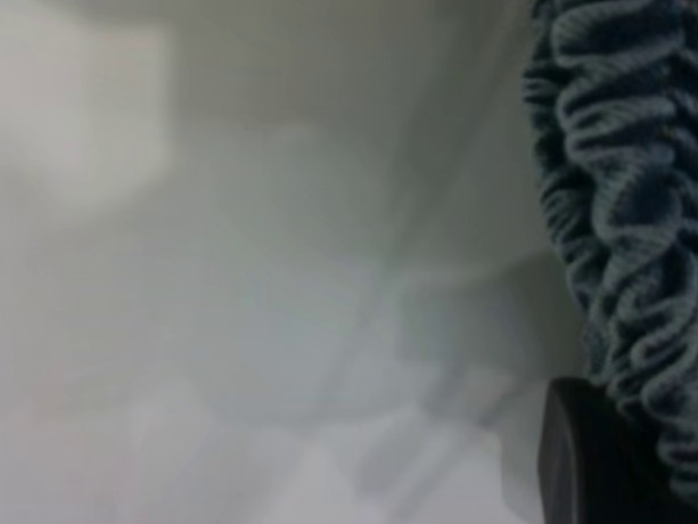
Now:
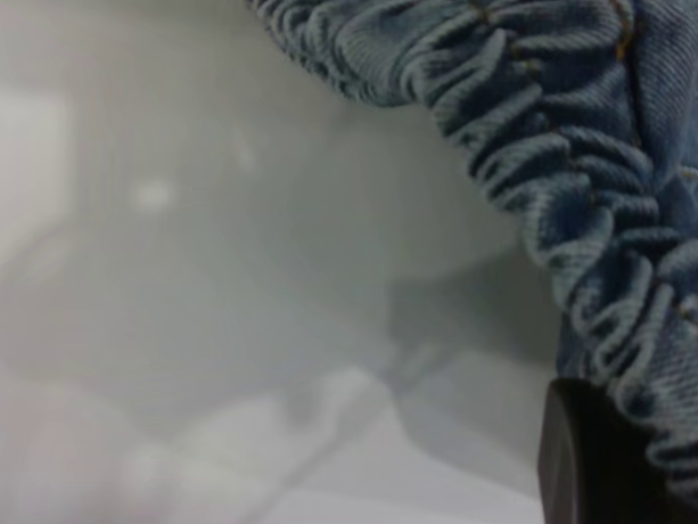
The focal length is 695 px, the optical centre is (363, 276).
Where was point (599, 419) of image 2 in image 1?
on the gripper
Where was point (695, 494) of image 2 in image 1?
on the gripper
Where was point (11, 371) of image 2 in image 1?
out of view
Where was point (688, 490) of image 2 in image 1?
on the gripper
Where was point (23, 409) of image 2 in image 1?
out of view
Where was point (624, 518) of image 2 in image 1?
on the gripper
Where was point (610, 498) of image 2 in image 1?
on the gripper
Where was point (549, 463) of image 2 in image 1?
on the gripper
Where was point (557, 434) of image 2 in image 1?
on the gripper
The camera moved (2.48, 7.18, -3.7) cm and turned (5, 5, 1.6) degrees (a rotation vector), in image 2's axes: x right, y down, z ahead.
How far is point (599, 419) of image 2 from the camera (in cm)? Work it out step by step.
Same point in image 1: it moves with the camera, so can't triangulate
Depth by eye ≈ 10.9 cm
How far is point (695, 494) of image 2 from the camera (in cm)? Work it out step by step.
Same point in image 1: it moves with the camera, so can't triangulate
Depth by eye ≈ 10.1 cm
